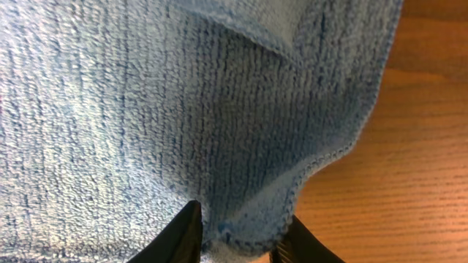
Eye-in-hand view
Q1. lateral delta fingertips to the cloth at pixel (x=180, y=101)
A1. Left: 2.1 centimeters.

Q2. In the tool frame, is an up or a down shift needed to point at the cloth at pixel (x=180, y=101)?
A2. Up.

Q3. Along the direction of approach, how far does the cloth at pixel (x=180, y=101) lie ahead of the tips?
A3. ~2.1 centimeters.

